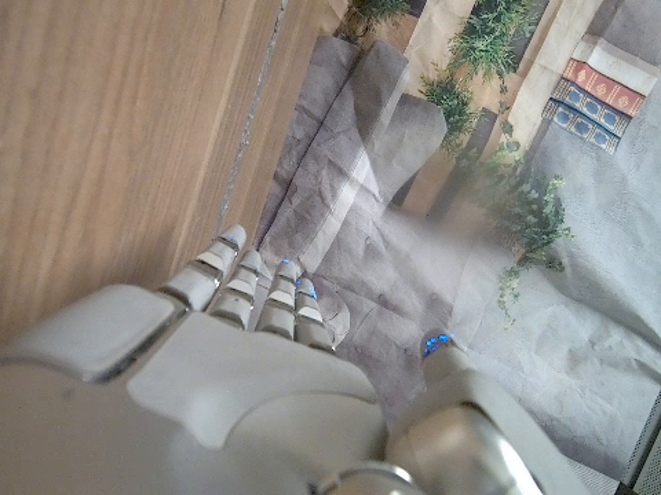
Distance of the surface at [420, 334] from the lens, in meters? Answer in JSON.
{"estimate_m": 0.588}
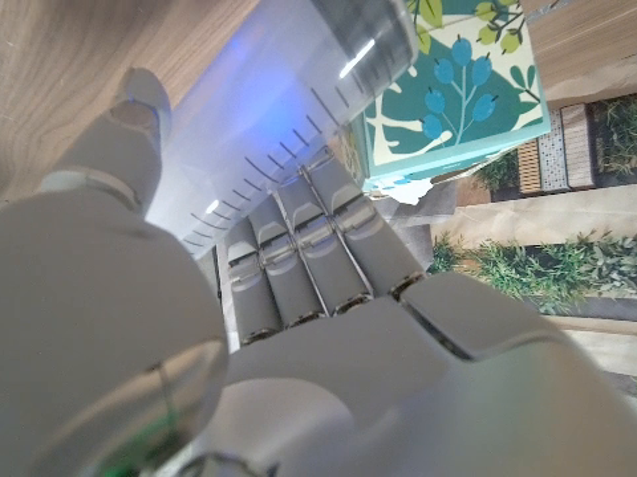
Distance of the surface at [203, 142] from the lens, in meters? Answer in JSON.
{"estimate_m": 0.106}
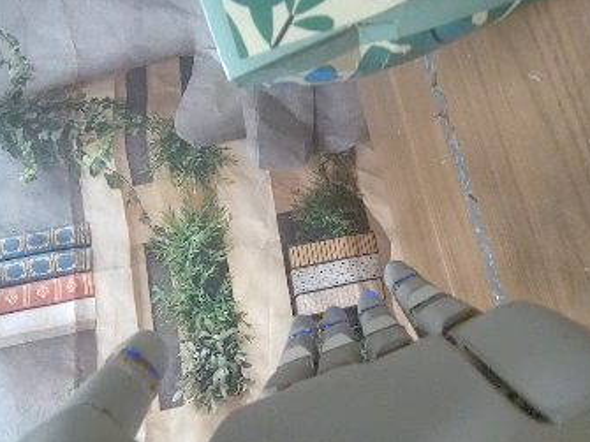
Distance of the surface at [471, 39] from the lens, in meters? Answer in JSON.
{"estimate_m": 0.226}
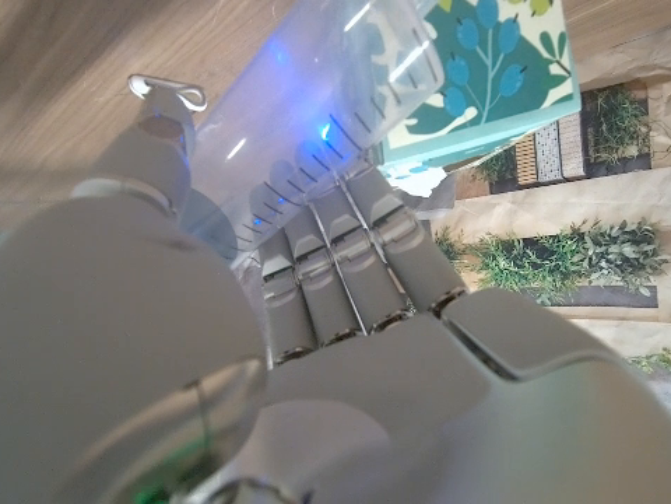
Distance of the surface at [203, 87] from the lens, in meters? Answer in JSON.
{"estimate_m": 0.304}
